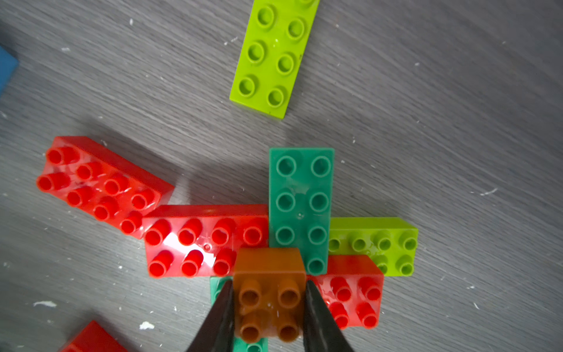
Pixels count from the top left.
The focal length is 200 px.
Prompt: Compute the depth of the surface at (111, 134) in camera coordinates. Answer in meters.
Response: 0.127 meters

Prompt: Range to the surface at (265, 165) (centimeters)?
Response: 13.2 centimeters

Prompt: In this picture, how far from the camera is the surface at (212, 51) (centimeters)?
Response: 11.9 centimeters

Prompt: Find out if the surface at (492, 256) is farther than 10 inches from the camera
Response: no

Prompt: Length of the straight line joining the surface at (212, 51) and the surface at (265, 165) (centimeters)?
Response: 7.2 centimeters

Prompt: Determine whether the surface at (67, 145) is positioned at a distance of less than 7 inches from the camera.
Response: yes

